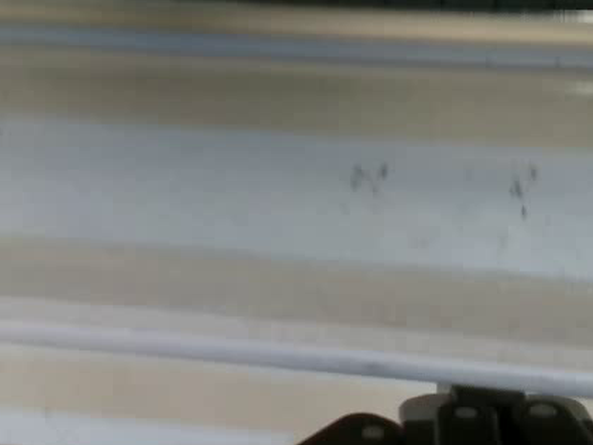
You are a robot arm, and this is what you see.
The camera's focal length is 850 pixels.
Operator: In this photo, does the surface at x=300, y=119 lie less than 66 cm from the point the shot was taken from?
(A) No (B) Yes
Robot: B
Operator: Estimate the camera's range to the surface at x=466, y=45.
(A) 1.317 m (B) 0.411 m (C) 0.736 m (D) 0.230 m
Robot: B
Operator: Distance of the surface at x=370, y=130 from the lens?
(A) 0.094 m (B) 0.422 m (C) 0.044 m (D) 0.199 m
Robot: B
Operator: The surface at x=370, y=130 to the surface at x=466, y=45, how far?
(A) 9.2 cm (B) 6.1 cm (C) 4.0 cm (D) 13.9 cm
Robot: B
